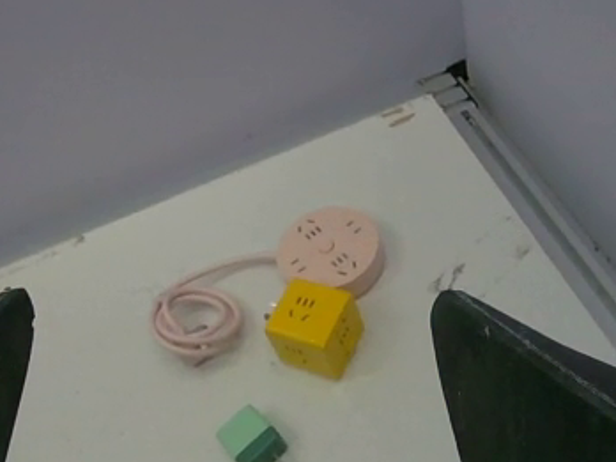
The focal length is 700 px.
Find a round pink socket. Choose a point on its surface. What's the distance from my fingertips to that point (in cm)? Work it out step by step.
Where the fingertips would meet: at (230, 307), depth ~ 14.9 cm
Round pink socket: at (333, 248), depth ~ 66.5 cm
Forward = object depth - fingertip depth = 66.5 - 14.9 = 51.6 cm
Right of the fingertips ~ 9.3 cm
Down from the fingertips ~ 0.6 cm
Total distance = sqrt(forward**2 + right**2 + down**2) = sqrt(51.6**2 + 9.3**2 + 0.6**2) = 52.4 cm
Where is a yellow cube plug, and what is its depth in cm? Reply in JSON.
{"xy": [312, 331], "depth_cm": 57.7}
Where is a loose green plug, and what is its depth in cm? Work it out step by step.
Pixel: (254, 441)
Edge pixels: (232, 459), (271, 423)
Apparent size = sqrt((271 - 232)**2 + (459 - 423)**2) = 53 px
True size ~ 4.3 cm
Depth = focal length * true size / apparent size = 700 * 4.3 / 53 = 56.8 cm
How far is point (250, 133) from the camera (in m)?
0.837
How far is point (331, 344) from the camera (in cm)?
57.8
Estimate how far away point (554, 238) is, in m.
0.640
